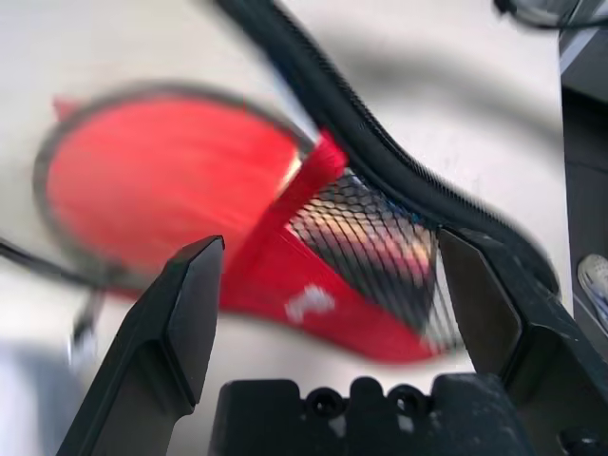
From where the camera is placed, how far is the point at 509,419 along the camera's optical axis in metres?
0.057

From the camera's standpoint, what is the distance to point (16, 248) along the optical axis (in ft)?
0.672

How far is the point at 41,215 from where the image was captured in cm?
22.0

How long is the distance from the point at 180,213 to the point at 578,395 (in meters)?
0.222

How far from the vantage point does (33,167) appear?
0.235m

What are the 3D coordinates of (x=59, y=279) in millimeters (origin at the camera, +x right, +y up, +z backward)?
(-133, -27, -202)

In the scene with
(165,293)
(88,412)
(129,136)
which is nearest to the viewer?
(88,412)

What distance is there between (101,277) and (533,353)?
0.207 meters

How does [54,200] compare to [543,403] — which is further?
[54,200]

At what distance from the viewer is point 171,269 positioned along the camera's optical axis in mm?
98

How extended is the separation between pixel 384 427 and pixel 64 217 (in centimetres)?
23.1

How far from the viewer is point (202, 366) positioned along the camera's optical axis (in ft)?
0.320

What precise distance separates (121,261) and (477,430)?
0.208 metres

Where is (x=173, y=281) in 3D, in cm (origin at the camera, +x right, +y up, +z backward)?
(-3.2, -1.3, -9.3)

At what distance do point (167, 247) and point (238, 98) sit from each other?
0.518ft

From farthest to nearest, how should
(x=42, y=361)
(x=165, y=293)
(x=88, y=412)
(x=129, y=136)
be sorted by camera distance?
1. (x=129, y=136)
2. (x=42, y=361)
3. (x=165, y=293)
4. (x=88, y=412)

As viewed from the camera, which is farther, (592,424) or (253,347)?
(253,347)

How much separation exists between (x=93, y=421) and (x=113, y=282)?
0.163 meters

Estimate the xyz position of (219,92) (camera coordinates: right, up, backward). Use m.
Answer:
(-0.072, 0.118, -0.321)

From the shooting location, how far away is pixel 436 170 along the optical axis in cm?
33.2

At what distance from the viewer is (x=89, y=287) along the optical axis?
8.01 inches

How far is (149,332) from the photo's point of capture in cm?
7.8

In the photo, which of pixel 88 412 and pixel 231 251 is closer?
pixel 88 412
